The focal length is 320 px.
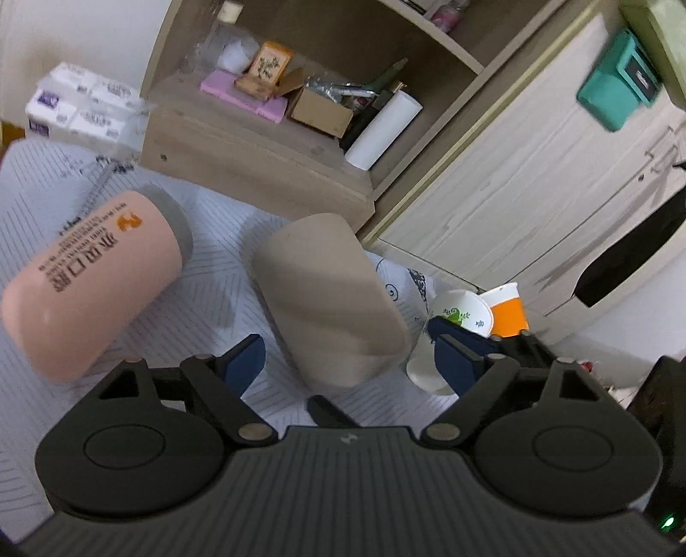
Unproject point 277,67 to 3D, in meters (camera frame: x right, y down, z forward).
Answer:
(-0.146, -0.415, 0.571)

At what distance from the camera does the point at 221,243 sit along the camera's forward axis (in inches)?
9.34

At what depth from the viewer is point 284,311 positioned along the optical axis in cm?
19.1

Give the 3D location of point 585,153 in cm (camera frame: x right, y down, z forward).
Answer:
(45.5, -21.3, 45.6)

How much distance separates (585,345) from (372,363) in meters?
1.399

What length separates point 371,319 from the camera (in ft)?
0.559

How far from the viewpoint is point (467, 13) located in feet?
1.661

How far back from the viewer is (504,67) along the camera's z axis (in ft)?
1.336

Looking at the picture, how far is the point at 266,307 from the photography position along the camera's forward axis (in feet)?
0.754

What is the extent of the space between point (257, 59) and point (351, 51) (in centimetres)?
22.1

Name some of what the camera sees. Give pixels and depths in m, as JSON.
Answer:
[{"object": "white floral paper cup", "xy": [469, 307], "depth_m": 0.278}, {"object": "grey-white tablecloth", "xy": [206, 296], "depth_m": 0.205}, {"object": "beige cup", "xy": [330, 300], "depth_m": 0.175}, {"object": "pink cup", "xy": [94, 282], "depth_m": 0.112}, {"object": "orange cup", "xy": [506, 312], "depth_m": 0.317}]

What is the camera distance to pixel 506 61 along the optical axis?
1.329 ft

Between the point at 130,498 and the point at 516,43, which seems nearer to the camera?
the point at 130,498

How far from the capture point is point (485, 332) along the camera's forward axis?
27.5cm

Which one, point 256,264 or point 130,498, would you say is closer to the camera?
point 130,498

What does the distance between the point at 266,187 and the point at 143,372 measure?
51.8 centimetres

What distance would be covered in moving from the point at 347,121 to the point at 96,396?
0.646 meters

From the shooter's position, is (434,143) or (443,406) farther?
(434,143)
